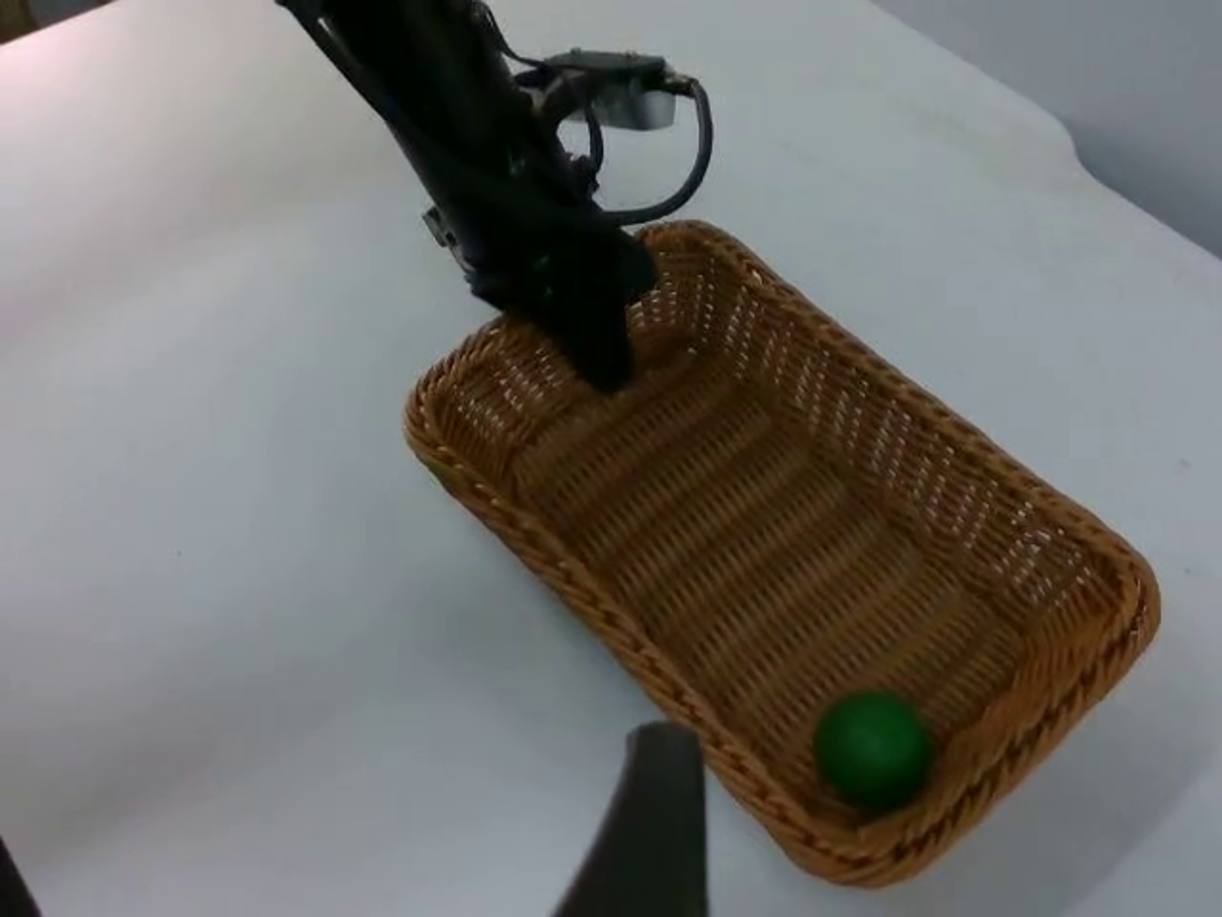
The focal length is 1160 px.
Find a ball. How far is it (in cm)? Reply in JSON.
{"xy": [875, 746], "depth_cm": 44.9}
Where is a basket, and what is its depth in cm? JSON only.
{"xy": [575, 575], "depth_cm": 46.9}
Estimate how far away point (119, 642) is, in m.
0.51
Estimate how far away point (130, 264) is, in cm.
64.6
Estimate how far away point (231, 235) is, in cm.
66.1
